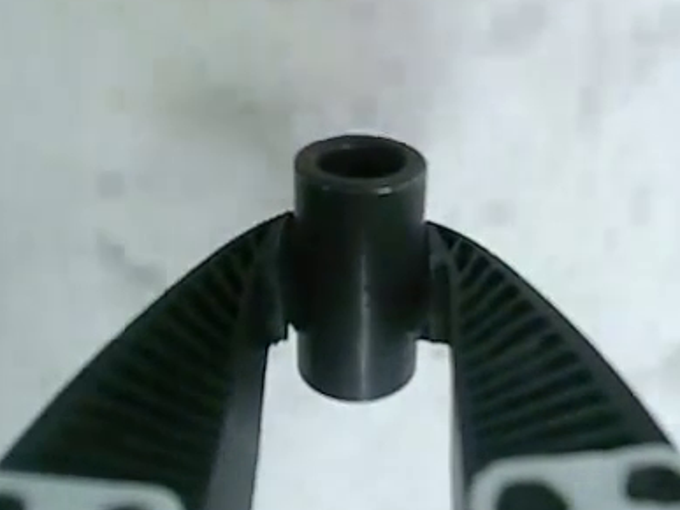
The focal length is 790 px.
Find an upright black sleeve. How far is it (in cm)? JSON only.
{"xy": [362, 284], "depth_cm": 12.1}
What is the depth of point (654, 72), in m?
0.16
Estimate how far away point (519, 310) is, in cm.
11.1
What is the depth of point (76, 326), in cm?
17.2
